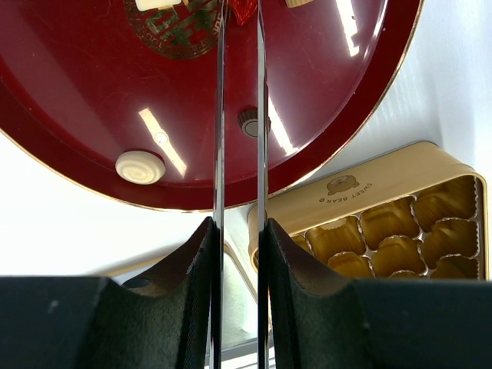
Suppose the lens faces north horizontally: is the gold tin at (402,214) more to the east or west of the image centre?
east
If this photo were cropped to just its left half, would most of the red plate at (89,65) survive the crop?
yes
